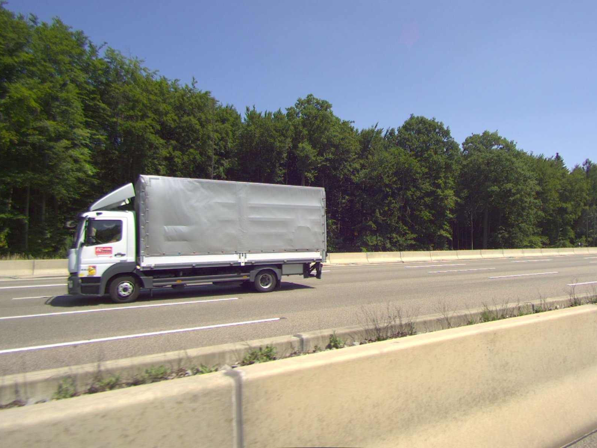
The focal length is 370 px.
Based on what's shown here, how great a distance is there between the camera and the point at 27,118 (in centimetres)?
3702

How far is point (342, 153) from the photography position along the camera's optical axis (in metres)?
59.8

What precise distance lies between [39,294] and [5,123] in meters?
33.7

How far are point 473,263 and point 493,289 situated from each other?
13.4 meters

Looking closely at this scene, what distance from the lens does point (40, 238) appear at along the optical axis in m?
46.6

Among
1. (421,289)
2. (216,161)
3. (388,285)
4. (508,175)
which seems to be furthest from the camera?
(508,175)

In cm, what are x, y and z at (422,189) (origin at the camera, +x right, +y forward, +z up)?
(2192, 6351, 579)

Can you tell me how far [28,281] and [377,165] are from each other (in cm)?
4936

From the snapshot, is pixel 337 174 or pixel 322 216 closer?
pixel 322 216

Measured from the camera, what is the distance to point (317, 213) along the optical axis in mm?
13453

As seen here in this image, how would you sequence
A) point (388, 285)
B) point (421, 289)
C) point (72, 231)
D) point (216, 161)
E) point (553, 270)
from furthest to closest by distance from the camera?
point (216, 161) > point (72, 231) > point (553, 270) > point (388, 285) > point (421, 289)

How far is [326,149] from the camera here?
6054cm

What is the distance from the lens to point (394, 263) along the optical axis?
80.4ft

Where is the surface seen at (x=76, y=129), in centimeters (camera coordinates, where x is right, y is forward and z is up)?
(-2460, 4269, 1008)

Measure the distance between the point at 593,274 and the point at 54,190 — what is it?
48206 mm

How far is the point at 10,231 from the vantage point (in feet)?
147

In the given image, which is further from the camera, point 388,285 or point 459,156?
point 459,156

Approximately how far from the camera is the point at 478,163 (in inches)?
2818

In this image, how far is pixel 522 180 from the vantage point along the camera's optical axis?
6068 centimetres

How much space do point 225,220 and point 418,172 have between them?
179 ft

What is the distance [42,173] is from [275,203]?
124ft

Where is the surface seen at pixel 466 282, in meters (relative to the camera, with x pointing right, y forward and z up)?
(6.33, 13.40, -2.12)

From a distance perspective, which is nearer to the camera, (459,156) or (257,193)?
(257,193)
